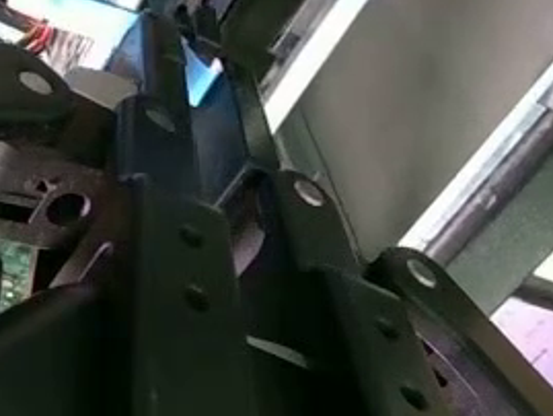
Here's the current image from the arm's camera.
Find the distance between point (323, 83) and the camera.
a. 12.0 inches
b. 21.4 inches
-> a. 12.0 inches
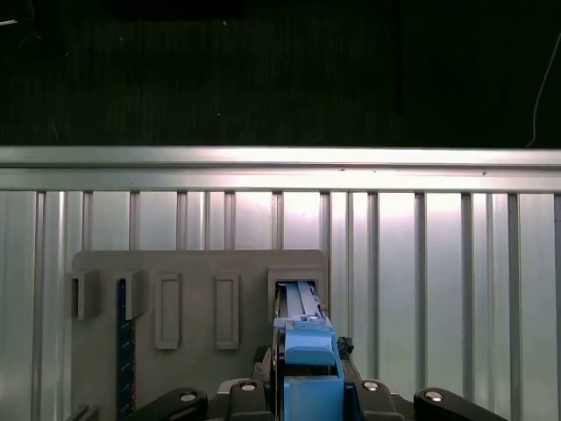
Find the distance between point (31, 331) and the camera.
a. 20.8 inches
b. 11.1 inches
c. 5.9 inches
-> b. 11.1 inches
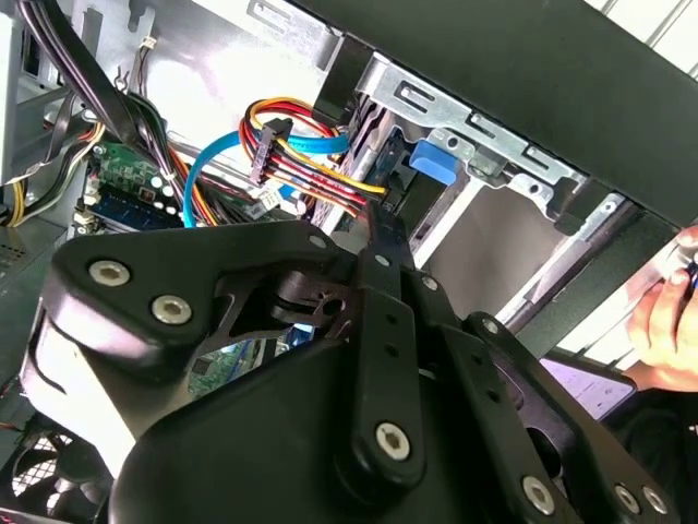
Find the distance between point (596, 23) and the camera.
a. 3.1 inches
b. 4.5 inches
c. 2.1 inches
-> b. 4.5 inches
